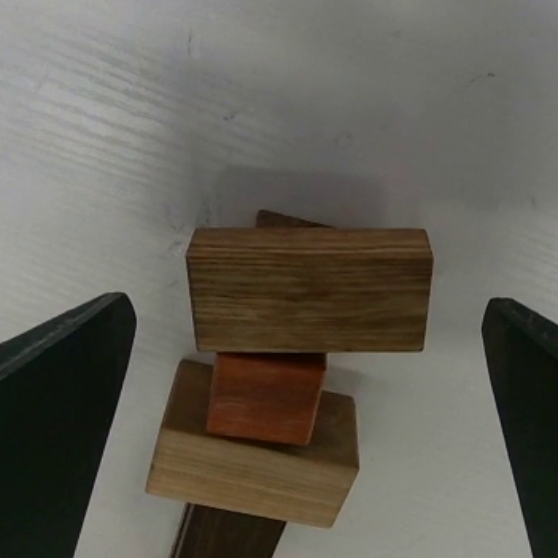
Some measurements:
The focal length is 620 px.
**Question:** Ranking the objects by how close they appear to the image's bottom edge, closest first, does the pale block at 255,458 rank above the mid-brown top block at 309,291?
a. yes
b. no
**Answer:** a

**Question:** Taking the top-left corner as the origin, which would have the minimum y pixel coordinate, the pale block at 255,458 or the mid-brown top block at 309,291?
a. the mid-brown top block
b. the pale block
**Answer:** a

